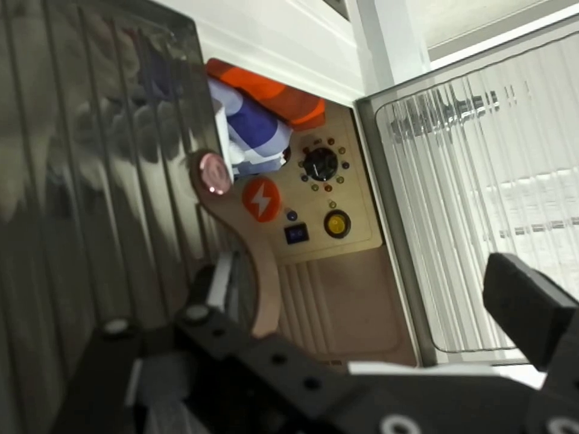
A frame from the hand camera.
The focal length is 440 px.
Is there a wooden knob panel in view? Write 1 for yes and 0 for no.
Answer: 1
